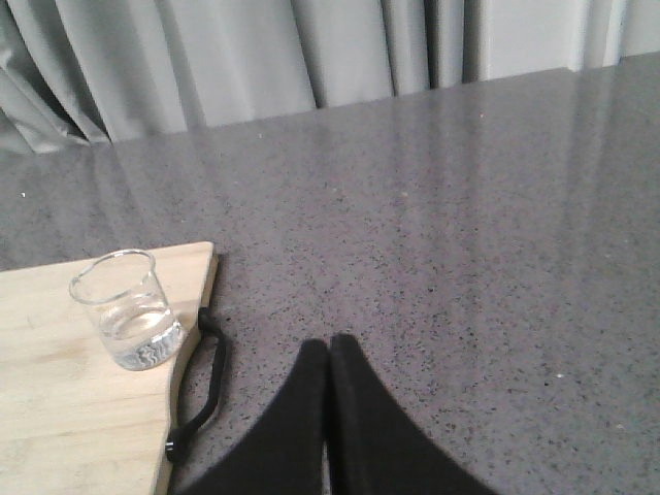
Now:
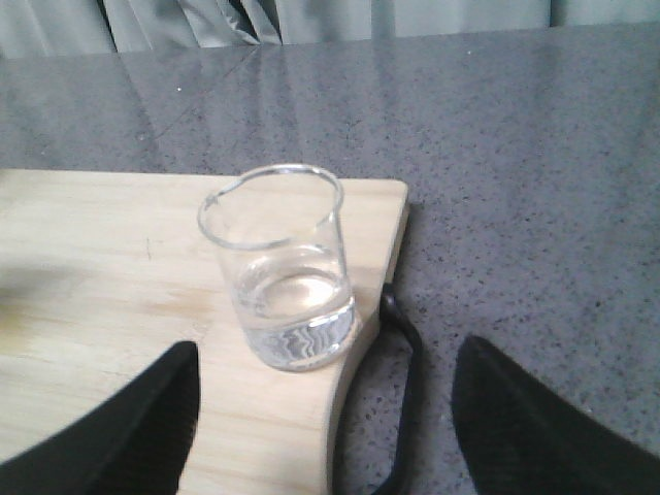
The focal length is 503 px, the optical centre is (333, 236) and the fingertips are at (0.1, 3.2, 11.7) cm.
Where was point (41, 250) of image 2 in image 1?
out of view
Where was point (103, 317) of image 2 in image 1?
[8, 372]
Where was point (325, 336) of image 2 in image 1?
[162, 346]
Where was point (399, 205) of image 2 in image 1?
[207, 258]
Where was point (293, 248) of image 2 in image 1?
[131, 298]
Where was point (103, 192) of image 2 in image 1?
out of view
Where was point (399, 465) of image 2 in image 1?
[211, 400]
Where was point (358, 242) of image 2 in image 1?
[180, 286]
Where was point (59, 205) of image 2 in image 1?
out of view
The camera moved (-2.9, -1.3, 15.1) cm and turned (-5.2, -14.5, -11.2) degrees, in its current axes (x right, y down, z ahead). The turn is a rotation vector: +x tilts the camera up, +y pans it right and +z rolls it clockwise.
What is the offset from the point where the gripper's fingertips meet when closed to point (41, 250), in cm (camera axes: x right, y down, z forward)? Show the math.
Match in image 1: out of view, so can't triangulate
Depth ~ 27.0 cm
Right of the camera ~ -15.5 cm
Down from the camera ~ 0.7 cm
Offset = (right, down, depth) - fingertips = (-15.5, 0.7, 27.0) - (0.1, 3.2, 11.7) = (-15.6, -2.5, 15.3) cm
Between the fingers? no
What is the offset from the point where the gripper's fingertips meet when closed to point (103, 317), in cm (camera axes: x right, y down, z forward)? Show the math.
Match in image 1: (8, 372)
Lens distortion: small
With the camera's turn undone = (8, 372) rotated by (5.2, 14.5, 11.2) degrees = (156, 266)
Parallax in x = 156 - 103 = 53 px
Pixels from centre = 156 - 333 = -177 px
Depth = (focal length * move right - pixels from centre * move ahead) / parallax = (503 * (-2.9) - (-177) * 15.1) / 53 = (-1458.7 - (-2672.7)) / 53 = 1214 / 53 = 22.9 cm
Right of the camera = (x - centre x) * depth / focal length = (103 - 333) * 22.9 / 503 = -10.5 cm
Down from the camera = (y - centre y) * depth / focal length = (317 - 236) * 22.9 / 503 = 3.7 cm
Offset = (right, down, depth) - fingertips = (-10.5, 3.7, 22.9) - (0.1, 3.2, 11.7) = (-10.6, 0.5, 11.2) cm
Between the fingers? no
